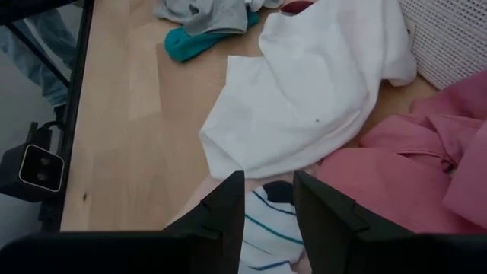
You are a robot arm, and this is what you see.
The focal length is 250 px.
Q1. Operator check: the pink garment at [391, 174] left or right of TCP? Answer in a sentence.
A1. With the gripper as reference, the pink garment at [391, 174] sits to the right.

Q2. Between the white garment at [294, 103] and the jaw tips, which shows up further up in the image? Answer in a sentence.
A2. The white garment at [294, 103] is further up in the image.

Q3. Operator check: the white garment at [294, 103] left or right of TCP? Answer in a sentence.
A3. With the gripper as reference, the white garment at [294, 103] sits to the right.

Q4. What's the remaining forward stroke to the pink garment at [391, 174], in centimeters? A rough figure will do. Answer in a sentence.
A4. Ignoring sideways offset, the pink garment at [391, 174] is ahead of the fingertips along the tool axis by 7 centimeters.

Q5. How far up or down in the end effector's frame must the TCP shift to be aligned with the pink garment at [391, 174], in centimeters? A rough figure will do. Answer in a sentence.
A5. In the tool frame, the vertical correction needed to align with the pink garment at [391, 174] is 4 centimeters down.

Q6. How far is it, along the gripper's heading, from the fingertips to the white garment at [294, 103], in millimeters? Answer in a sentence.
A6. In the pointing direction, the distance still to close between the jaws and the white garment at [294, 103] is 136 millimeters.

